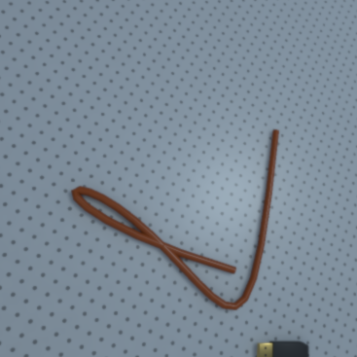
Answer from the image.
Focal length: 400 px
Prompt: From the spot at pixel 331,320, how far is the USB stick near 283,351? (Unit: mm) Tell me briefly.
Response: That's roughly 59 mm.

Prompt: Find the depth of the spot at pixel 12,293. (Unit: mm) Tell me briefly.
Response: Maybe 291 mm.

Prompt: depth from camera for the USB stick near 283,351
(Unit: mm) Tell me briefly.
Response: Maybe 326 mm.

